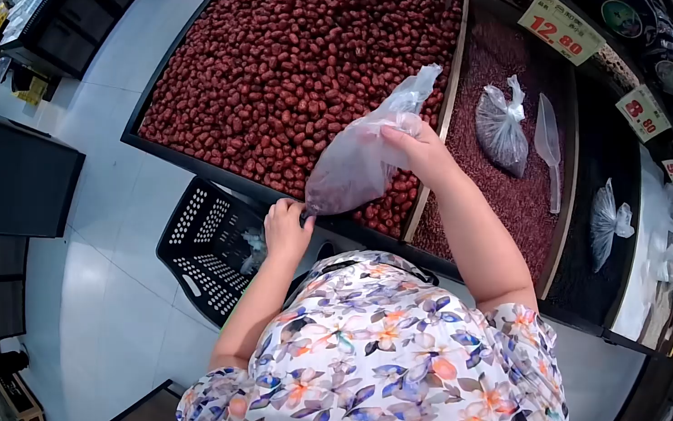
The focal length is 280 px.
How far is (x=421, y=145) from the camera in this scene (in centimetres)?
30.1

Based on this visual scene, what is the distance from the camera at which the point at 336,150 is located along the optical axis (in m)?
0.382

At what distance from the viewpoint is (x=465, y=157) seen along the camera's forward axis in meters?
0.560

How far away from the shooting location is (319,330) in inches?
10.52

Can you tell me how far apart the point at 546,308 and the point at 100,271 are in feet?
8.520

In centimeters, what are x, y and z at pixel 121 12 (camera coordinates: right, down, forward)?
(-250.6, -244.9, 193.2)

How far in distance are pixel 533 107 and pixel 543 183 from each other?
7.98 inches

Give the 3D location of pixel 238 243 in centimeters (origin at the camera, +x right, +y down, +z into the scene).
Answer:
(-49.5, 16.6, 134.3)

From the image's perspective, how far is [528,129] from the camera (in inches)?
22.57

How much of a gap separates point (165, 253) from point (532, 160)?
4.258ft

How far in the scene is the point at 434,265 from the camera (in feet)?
1.918

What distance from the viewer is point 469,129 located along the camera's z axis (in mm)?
564

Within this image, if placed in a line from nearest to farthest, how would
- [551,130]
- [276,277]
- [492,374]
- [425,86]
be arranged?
[492,374] < [425,86] < [276,277] < [551,130]

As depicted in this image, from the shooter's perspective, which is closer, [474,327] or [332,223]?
[474,327]

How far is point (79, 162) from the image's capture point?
63.32 inches

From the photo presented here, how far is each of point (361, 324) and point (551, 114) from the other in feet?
2.324

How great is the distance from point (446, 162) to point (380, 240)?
27.9cm

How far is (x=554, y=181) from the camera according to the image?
1.737 ft

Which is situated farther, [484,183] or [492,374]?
[484,183]

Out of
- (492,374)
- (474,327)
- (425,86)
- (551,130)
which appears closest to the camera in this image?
(492,374)

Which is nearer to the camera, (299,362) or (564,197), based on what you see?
(299,362)

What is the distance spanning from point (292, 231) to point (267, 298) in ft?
0.394

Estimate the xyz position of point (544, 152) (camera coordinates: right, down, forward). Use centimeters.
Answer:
(51.7, -14.1, 53.5)
